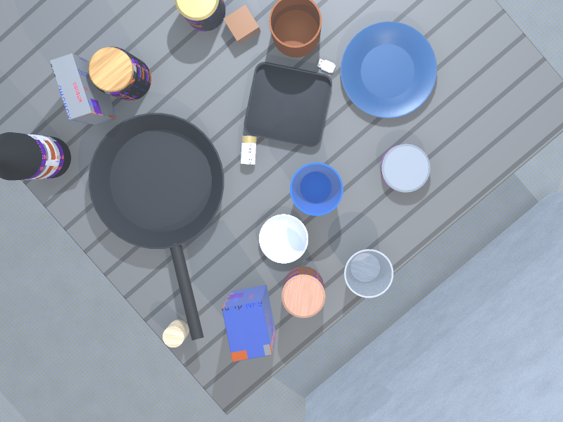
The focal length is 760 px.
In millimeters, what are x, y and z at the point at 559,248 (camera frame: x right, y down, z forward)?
(593, 80, 1610)

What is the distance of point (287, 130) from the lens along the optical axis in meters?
1.356

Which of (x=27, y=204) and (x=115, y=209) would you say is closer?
(x=115, y=209)

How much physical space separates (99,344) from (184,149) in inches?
37.45

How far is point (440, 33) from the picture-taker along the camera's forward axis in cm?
134.0

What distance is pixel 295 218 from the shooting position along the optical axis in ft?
4.427

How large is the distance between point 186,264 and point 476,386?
1.814 ft

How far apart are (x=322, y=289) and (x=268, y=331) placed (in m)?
0.116

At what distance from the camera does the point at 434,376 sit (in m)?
1.512

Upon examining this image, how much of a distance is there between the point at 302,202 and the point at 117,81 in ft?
1.226

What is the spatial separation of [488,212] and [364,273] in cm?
81.0

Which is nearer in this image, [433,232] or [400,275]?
[433,232]

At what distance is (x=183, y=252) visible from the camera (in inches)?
52.84

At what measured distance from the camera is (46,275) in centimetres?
210.5

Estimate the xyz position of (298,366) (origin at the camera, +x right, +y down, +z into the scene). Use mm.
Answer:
(46, 431, 2098)

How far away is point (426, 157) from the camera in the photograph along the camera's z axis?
1.322 m

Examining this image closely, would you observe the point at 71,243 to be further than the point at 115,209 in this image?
Yes

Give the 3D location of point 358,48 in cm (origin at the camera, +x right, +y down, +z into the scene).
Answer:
(13.6, -28.7, 133.3)

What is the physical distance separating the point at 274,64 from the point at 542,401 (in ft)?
2.312

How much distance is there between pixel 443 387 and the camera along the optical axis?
143.0 cm

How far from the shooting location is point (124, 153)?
1367 mm
